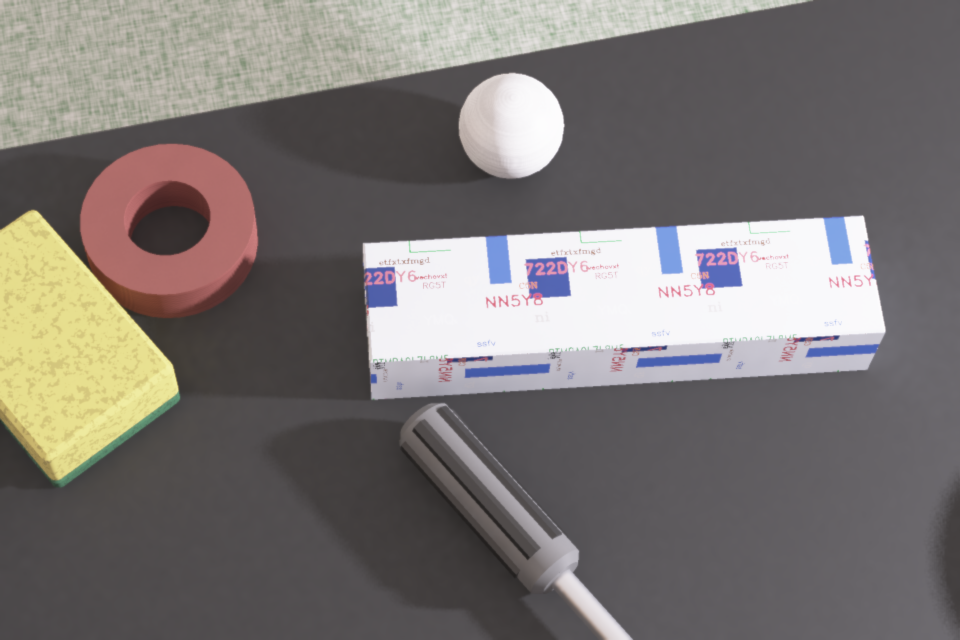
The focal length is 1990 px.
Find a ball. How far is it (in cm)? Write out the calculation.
Location: (511, 126)
Edge pixels: (459, 126), (562, 126)
Apparent size = 562 - 459 = 103 px
Actual size ≈ 3.9 cm
Distance = focal length × actual size / apparent size = 1990 × 3.9 / 103 = 75.3 cm
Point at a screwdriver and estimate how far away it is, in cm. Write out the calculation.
Location: (500, 511)
Edge pixels: (493, 553), (542, 509)
Apparent size = √((542 - 493)² + (553 - 509)²) = 66 px
Actual size ≈ 2.3 cm
Distance = focal length × actual size / apparent size = 1990 × 2.3 / 66 = 69.3 cm
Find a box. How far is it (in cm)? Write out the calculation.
Location: (620, 307)
Edge pixels: (367, 321), (876, 290)
Apparent size = √((876 - 367)² + (321 - 290)²) = 510 px
Actual size ≈ 18.4 cm
Distance = focal length × actual size / apparent size = 1990 × 18.4 / 510 = 71.8 cm
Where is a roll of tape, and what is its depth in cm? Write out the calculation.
Location: (151, 191)
Edge pixels: (149, 147), (190, 314)
Apparent size = √((190 - 149)² + (314 - 147)²) = 172 px
Actual size ≈ 6.7 cm
Distance = focal length × actual size / apparent size = 1990 × 6.7 / 172 = 77.5 cm
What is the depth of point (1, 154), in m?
0.771
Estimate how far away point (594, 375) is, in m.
0.726
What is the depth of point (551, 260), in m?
0.721
